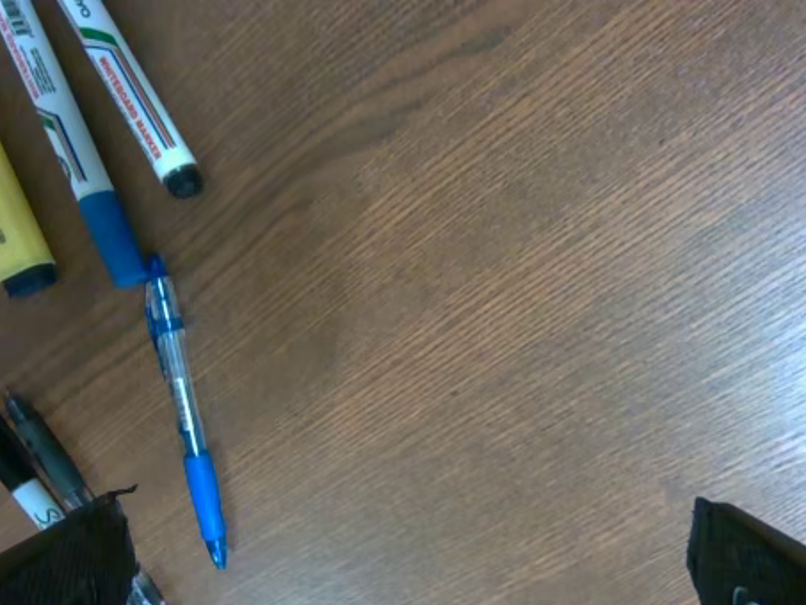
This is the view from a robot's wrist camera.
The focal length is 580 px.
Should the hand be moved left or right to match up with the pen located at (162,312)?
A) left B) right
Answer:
A
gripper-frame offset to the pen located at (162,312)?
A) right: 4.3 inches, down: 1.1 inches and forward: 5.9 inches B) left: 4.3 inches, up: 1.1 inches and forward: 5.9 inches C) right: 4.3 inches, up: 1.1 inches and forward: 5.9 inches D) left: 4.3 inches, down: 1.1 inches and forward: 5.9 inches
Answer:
D
